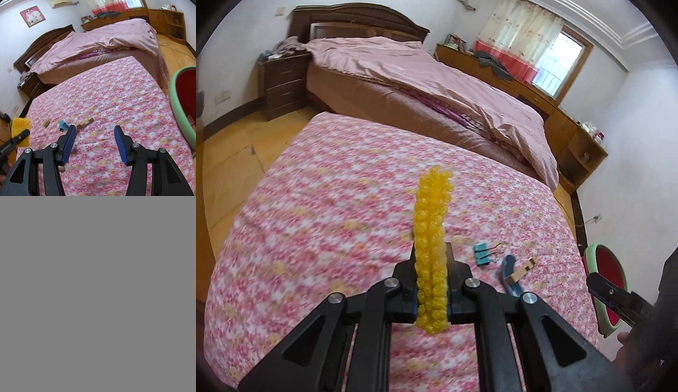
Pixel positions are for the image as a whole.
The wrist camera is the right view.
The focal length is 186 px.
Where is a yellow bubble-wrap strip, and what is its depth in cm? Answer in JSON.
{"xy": [431, 229], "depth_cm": 8.7}
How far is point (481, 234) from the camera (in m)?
0.23
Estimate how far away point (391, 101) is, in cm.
80.2
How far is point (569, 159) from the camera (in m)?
2.12
